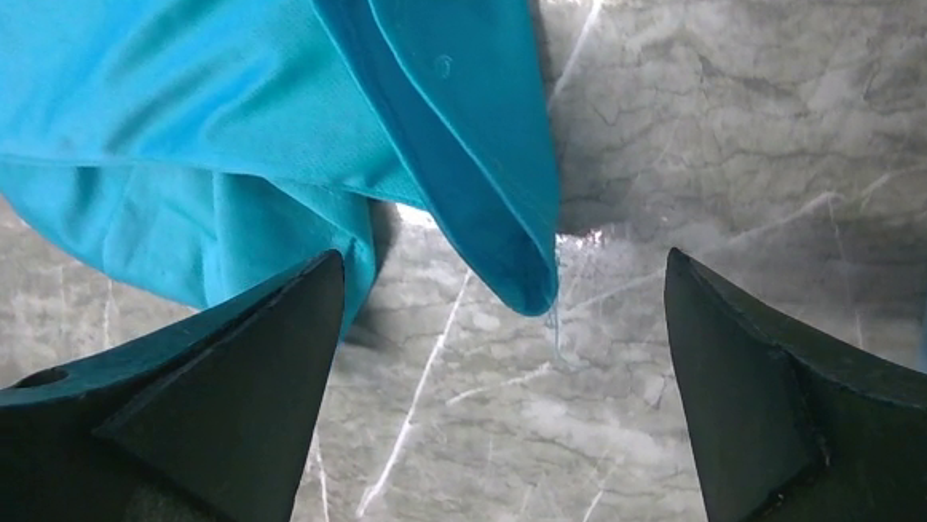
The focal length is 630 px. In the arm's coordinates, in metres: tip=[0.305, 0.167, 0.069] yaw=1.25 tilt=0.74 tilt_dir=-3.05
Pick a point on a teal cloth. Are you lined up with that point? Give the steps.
Teal cloth: pixel (267, 26)
Going straight down, the gripper lands at: (528, 246)
Offset right in the picture ~ -0.094 m
Offset up in the picture ~ 0.059 m
Picture right, in the arm's axes = (cos(yaw), sin(yaw)) = (cos(1.25), sin(1.25)) = (0.315, 0.949)
Picture up, in the arm's axes = (-sin(yaw), cos(yaw)) = (-0.949, 0.315)
Move = offset right * picture right + offset up * picture up = -0.094 * (0.315, 0.949) + 0.059 * (-0.949, 0.315) = (-0.086, -0.071) m
Target = tip + move = (0.305, 0.167) + (-0.086, -0.071) = (0.219, 0.096) m
Length of the move = sqrt((-0.086)**2 + (-0.071)**2) = 0.112 m
Lined up (within 0.02 m)? 0.112 >= 0.02, so no
